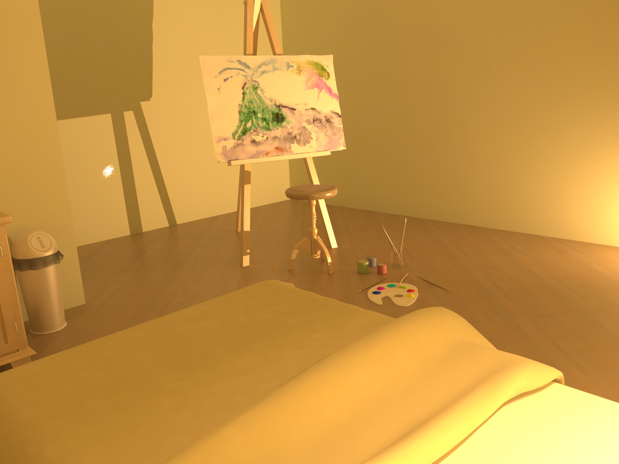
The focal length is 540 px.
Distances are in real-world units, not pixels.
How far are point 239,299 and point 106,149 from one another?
3147mm

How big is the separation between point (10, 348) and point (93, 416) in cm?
127

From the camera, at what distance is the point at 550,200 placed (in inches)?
162

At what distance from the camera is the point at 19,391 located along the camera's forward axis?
1.40m

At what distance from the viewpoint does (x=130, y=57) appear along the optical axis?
4.62m

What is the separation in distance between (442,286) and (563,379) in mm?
1814

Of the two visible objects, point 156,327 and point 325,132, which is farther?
point 325,132

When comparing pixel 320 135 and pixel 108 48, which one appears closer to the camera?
pixel 320 135

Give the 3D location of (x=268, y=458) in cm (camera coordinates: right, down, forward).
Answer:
(-8, 46, 109)

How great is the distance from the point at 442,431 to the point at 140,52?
14.6 feet

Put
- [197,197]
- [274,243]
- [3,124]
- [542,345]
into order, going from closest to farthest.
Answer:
[542,345] < [3,124] < [274,243] < [197,197]

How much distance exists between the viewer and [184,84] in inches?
198

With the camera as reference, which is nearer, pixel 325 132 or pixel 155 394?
pixel 155 394

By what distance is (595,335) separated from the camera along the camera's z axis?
250cm

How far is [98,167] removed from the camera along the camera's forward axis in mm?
4561

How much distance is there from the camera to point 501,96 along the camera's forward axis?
422 cm

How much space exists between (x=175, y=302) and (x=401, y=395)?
2100 mm

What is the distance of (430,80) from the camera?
463 cm

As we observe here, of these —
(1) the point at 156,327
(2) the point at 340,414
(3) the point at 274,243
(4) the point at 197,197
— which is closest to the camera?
(2) the point at 340,414

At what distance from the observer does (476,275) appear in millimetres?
3389

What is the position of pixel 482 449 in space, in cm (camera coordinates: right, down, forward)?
(37, 47, 116)

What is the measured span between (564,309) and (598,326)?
0.77 ft

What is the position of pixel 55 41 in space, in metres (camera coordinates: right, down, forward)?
(-1.98, -1.49, 4.18)
